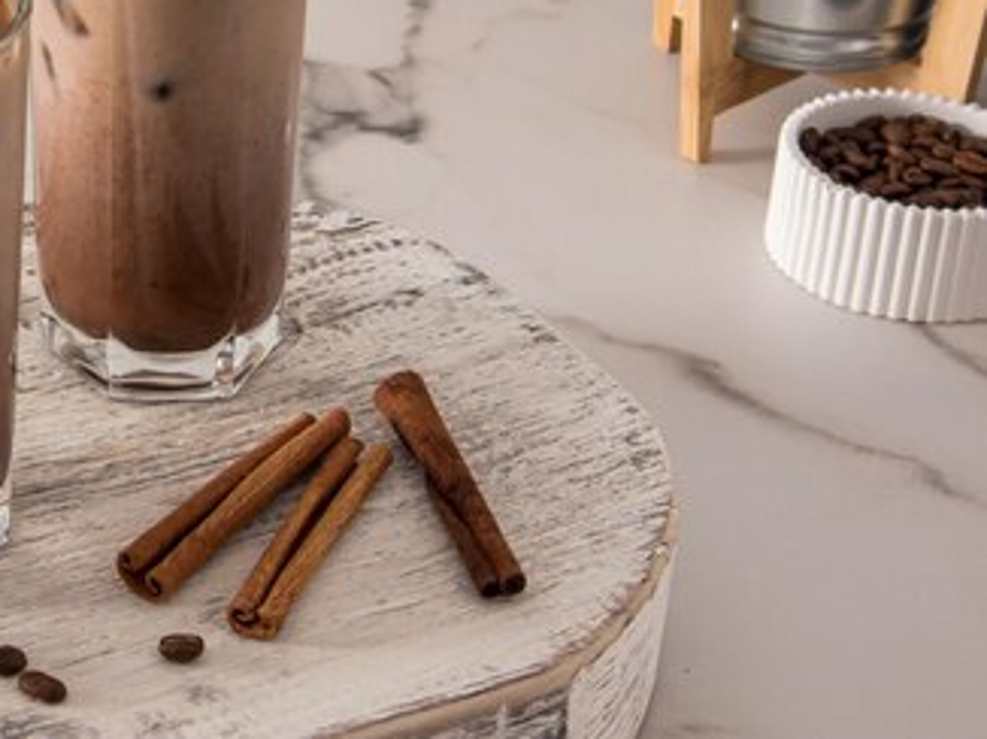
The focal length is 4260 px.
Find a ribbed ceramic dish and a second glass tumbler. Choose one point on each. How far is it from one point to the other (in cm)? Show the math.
Ribbed ceramic dish: at (876, 228), depth ≈ 118.9 cm
Second glass tumbler: at (168, 89), depth ≈ 102.8 cm
Difference across the image ≈ 20.6 cm
Depth difference = 118.9 − 102.8 = 16.1 cm
Straight-line distance = √(difference across the image² + depth difference²) = √(20.6² + 16.1²) = 26.1 cm
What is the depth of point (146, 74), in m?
1.026
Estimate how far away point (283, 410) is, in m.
1.068
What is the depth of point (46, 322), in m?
1.088
